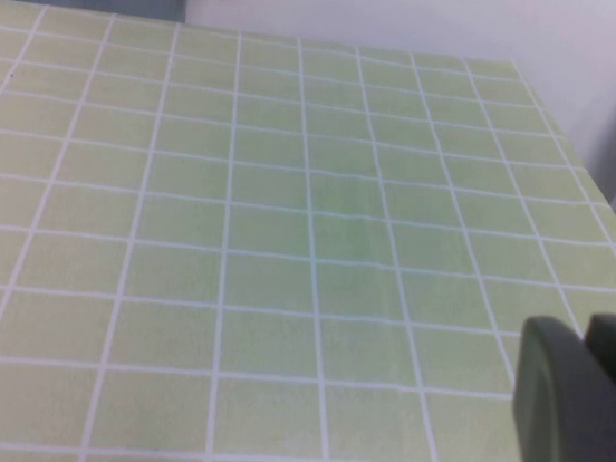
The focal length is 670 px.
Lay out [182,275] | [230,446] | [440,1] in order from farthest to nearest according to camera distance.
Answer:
[440,1], [182,275], [230,446]

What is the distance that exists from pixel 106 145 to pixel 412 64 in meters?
0.32

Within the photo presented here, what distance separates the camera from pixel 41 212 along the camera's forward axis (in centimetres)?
36.8

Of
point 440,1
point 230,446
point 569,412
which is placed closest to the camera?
point 569,412

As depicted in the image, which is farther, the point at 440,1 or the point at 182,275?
the point at 440,1

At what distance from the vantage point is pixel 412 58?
25.31 inches

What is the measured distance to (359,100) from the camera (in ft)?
1.84

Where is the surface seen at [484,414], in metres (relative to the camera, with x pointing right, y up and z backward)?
(0.088, -0.091, -0.334)

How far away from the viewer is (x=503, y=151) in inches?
21.57

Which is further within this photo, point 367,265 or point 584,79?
point 584,79

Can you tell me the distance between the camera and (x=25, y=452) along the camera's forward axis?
0.853 ft

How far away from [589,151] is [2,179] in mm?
764

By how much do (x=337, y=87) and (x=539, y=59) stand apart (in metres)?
0.34

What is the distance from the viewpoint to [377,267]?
15.82 inches

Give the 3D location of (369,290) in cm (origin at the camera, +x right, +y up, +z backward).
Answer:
(3.6, -3.4, -38.4)

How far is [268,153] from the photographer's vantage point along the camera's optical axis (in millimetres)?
470

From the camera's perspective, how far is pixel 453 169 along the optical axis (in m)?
0.51

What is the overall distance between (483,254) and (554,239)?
65mm

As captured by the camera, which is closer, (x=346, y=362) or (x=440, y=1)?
(x=346, y=362)

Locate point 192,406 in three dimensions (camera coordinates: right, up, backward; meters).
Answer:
(-0.051, -0.077, -0.295)

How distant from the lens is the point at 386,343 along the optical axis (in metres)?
0.36

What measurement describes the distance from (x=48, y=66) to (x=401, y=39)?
0.40 metres

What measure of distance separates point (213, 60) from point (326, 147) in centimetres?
13.3
